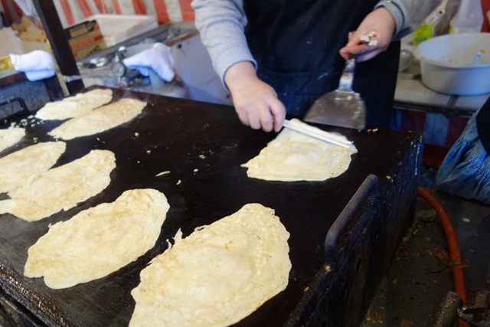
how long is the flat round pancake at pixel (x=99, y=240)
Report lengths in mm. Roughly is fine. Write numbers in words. two hundred sixty-two millimetres
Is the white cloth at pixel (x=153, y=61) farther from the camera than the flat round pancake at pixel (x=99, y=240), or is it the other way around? the white cloth
